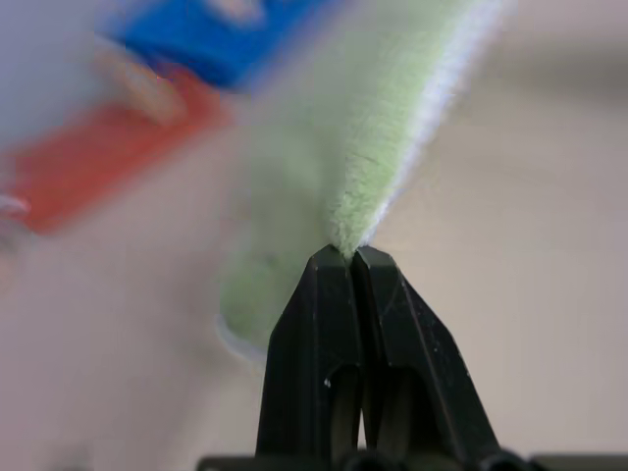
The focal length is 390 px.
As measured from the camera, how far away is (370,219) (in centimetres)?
9.1

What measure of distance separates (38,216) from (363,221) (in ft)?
1.27

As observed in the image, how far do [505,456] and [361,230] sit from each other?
50 millimetres

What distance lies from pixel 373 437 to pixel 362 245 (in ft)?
0.13

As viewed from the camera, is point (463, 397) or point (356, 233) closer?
point (463, 397)

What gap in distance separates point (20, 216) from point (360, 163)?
387mm

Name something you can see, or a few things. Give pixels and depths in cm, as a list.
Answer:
- towel (393, 129): 10.0 cm

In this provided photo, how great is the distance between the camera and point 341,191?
0.09 m

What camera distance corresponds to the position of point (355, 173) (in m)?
0.09

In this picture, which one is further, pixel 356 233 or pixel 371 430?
pixel 356 233

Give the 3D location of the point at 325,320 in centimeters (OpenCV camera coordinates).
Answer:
(0.2, 1.4, 6.5)

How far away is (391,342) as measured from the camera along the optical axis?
6.2 cm

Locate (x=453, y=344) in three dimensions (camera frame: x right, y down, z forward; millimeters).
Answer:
(24, 18, 64)

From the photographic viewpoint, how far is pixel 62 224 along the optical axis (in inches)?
15.01

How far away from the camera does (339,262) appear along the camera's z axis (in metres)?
0.08

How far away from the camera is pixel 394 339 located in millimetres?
62

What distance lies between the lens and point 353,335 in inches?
2.47
